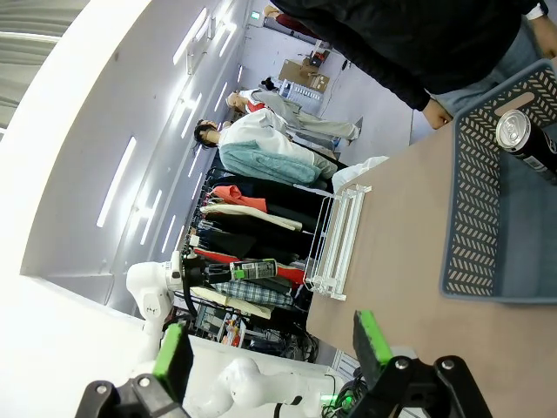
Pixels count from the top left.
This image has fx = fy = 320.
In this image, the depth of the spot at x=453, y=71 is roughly 58.8 centimetres.
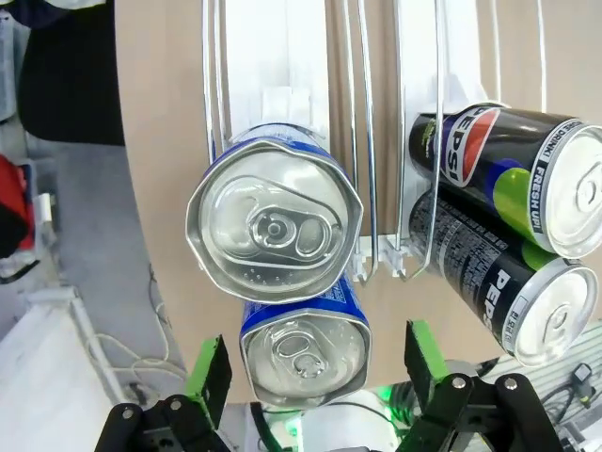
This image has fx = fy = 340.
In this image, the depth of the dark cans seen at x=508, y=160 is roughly 11.7 centimetres.
